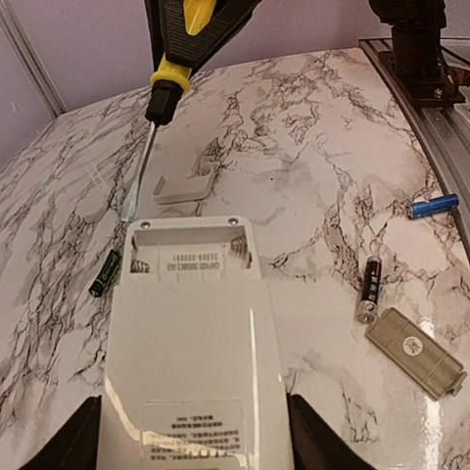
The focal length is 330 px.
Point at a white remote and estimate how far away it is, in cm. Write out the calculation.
Pixel: (185, 362)
Endpoints: (108, 342), (277, 342)
Size in pixels = 277 − 108 = 169 px
Physical size ≈ 5.2 cm
Depth = focal length × physical size / size in pixels = 330 × 5.2 / 169 = 10.2 cm
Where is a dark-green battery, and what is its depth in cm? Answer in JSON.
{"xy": [105, 273], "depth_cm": 25.3}
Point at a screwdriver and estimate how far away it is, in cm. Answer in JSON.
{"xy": [169, 79], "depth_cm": 13.8}
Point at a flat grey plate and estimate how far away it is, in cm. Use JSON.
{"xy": [416, 351], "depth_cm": 13.8}
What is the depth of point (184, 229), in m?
0.134
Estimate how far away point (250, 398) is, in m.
0.085
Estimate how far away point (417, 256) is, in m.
0.175
